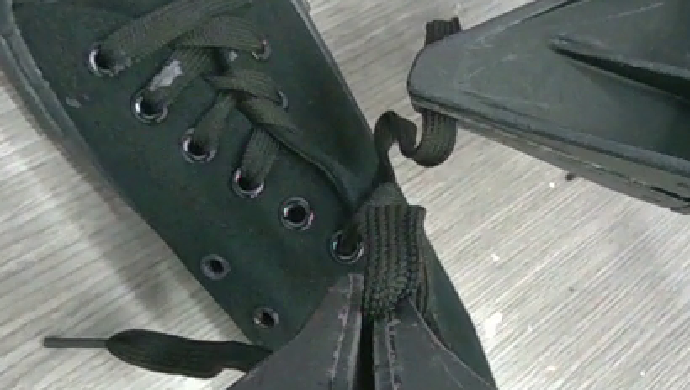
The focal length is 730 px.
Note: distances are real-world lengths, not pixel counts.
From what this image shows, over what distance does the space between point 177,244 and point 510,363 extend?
6.30 inches

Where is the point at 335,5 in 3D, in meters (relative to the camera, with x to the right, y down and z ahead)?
(-0.003, -0.071, 0.274)

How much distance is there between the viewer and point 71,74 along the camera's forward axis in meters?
0.19

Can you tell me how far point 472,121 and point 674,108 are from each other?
1.94 inches

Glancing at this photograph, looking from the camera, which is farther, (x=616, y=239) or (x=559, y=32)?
(x=616, y=239)

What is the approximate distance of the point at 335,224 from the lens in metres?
0.21

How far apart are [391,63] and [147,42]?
0.11 metres

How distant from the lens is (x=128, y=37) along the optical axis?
19.2cm

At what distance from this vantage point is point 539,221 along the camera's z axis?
0.31 metres

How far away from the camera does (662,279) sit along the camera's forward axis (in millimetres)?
345

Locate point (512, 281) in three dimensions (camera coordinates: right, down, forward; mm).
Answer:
(71, 36, 303)

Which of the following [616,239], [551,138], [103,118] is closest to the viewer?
[551,138]

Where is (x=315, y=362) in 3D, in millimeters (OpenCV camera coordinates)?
(-4, 23, 98)

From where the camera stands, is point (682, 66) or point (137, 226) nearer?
point (682, 66)

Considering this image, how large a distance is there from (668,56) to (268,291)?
12.2 cm

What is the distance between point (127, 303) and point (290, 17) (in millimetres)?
104

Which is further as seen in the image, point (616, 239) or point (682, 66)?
point (616, 239)

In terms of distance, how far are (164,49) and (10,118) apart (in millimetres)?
59

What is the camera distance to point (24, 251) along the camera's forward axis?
220mm

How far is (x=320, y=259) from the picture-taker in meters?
0.20

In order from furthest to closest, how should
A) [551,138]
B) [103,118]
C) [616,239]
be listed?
[616,239] → [103,118] → [551,138]

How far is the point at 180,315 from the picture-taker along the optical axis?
0.786ft

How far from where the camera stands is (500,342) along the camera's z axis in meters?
0.30
